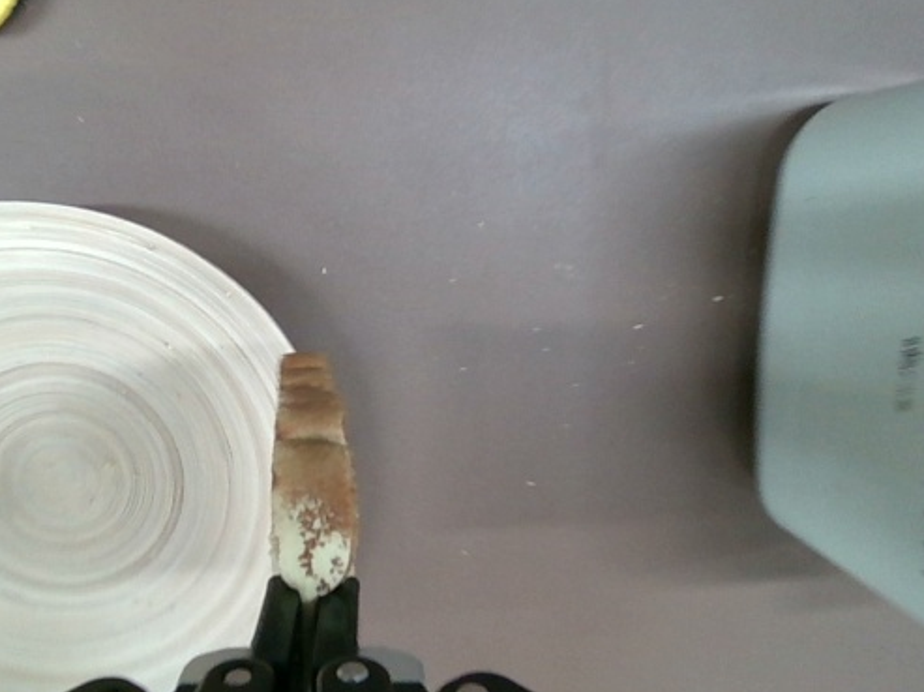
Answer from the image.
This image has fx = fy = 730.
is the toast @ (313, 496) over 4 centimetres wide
no
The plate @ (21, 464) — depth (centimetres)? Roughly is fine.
about 39 centimetres
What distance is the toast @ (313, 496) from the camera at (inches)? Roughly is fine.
about 6 inches
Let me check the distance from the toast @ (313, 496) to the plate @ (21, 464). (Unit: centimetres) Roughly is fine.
about 30 centimetres
